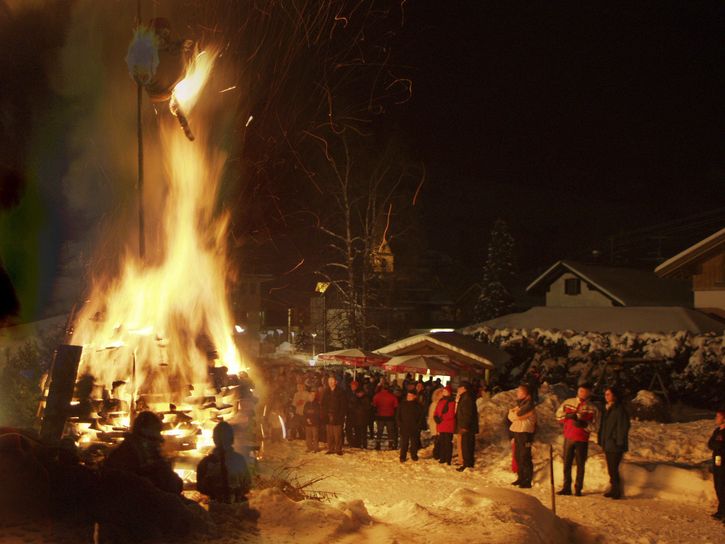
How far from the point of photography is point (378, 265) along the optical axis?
2425cm

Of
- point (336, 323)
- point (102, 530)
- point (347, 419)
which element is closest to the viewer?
point (102, 530)

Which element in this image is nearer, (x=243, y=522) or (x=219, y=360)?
(x=243, y=522)

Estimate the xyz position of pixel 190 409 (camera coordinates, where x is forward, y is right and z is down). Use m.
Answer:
(8.66, -2.55, 2.03)

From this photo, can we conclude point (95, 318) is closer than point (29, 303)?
Yes

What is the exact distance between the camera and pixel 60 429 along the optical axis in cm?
740

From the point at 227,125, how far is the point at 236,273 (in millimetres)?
14509

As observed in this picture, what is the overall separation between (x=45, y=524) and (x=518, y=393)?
26.4 feet

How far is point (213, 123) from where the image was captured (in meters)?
10.3

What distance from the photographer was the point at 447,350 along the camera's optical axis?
18.4 meters

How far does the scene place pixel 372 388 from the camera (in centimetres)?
1559

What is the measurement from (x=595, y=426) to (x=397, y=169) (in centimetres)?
1509

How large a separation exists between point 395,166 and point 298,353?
1797cm

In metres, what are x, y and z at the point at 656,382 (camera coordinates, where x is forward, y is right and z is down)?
(18.70, 9.42, 3.54)

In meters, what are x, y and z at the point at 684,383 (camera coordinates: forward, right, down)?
(17.95, 9.90, 3.42)

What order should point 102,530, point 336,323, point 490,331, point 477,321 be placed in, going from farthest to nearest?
point 477,321 > point 336,323 > point 490,331 > point 102,530

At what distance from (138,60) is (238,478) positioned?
498 centimetres

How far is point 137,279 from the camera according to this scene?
925 centimetres

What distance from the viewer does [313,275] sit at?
3111 centimetres

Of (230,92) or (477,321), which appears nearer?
(230,92)

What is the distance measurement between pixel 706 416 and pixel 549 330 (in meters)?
5.98

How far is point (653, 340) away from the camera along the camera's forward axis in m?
19.2

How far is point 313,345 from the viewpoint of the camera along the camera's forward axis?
35031 millimetres
